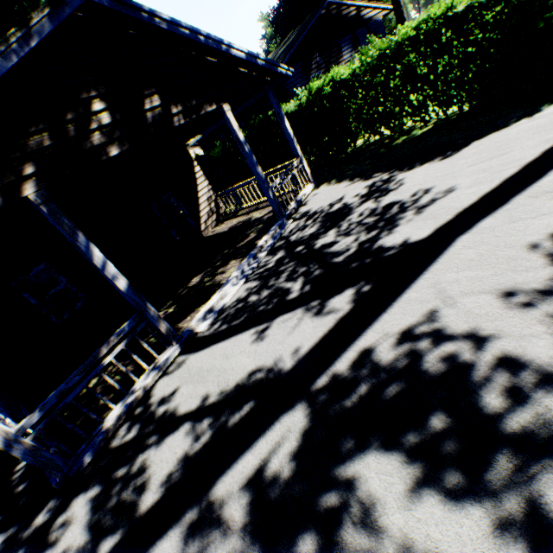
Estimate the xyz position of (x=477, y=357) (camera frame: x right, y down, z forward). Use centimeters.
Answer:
(204, 82, 280)

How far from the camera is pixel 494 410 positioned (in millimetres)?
2389

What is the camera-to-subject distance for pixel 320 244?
21.2ft

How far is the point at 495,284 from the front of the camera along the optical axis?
3.36 metres

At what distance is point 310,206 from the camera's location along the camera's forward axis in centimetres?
888

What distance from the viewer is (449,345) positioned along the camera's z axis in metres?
3.04

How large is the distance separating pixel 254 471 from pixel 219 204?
11.9 metres

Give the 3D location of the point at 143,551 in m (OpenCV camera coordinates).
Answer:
(-1.40, 2.88, 2.90)

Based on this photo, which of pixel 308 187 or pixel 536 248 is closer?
pixel 536 248

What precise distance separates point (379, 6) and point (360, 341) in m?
25.9

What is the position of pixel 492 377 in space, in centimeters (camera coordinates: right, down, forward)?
(203, 94, 260)

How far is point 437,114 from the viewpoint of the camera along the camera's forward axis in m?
8.75

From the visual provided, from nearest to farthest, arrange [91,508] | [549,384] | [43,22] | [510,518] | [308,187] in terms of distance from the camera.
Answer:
1. [510,518]
2. [549,384]
3. [91,508]
4. [43,22]
5. [308,187]

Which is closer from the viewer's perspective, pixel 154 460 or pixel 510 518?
pixel 510 518

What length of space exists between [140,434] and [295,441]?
2.76 meters

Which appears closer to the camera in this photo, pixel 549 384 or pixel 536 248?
pixel 549 384

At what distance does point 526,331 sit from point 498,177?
369 cm

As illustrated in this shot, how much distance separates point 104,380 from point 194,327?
2.42m

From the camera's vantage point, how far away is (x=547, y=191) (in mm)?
4191

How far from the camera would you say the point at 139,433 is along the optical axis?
14.3 feet

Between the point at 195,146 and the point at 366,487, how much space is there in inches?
2083

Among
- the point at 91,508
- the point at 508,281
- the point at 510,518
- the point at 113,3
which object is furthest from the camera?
the point at 113,3

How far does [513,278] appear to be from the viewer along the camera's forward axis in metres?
3.30
